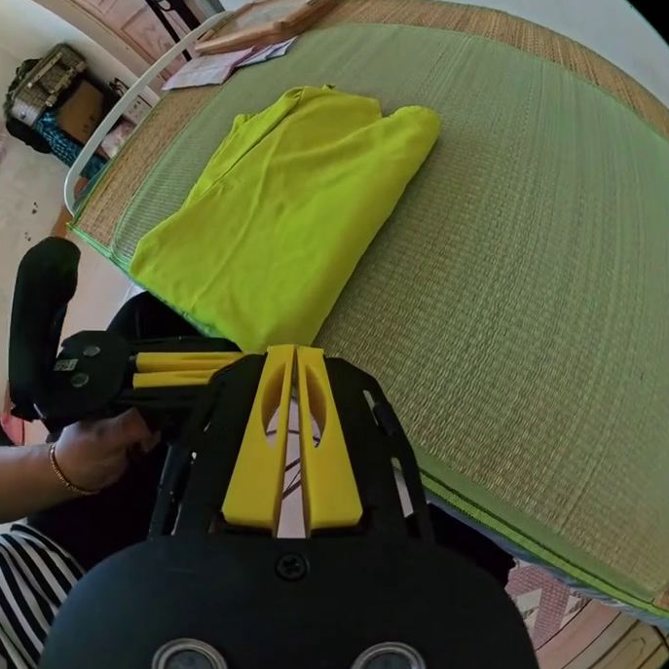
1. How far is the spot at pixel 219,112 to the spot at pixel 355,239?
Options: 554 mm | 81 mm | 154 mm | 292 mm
554 mm
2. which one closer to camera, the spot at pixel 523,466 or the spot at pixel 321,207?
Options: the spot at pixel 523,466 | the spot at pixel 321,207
the spot at pixel 523,466
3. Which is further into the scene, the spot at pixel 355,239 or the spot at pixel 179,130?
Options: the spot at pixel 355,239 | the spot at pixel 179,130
the spot at pixel 179,130
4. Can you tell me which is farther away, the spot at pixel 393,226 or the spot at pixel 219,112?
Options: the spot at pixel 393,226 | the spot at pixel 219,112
the spot at pixel 219,112
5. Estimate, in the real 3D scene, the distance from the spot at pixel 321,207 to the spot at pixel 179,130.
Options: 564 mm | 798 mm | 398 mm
564 mm
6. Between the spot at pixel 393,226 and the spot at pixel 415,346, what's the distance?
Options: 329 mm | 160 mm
160 mm
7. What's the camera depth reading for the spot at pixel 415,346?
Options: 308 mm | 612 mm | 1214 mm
308 mm
